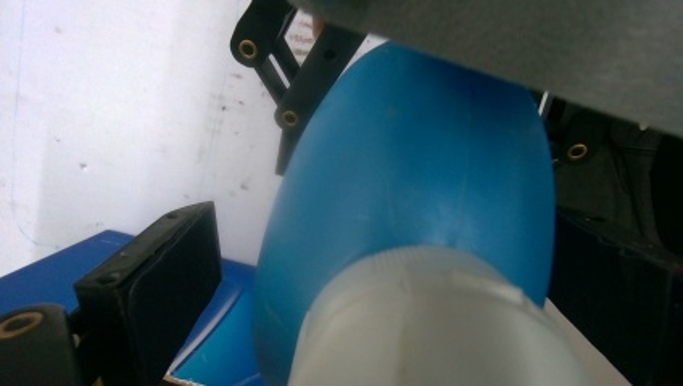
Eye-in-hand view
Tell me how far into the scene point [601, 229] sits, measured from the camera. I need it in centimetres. That's 7.9 cm.
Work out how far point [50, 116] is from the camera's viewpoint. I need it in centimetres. Looks like 32.3 cm.
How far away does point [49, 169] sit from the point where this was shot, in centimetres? It's about 33.5 cm away.
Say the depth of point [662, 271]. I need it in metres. Point [662, 271] sits about 0.063 m away.
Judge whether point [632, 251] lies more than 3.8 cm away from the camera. Yes
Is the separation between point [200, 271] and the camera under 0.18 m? Yes
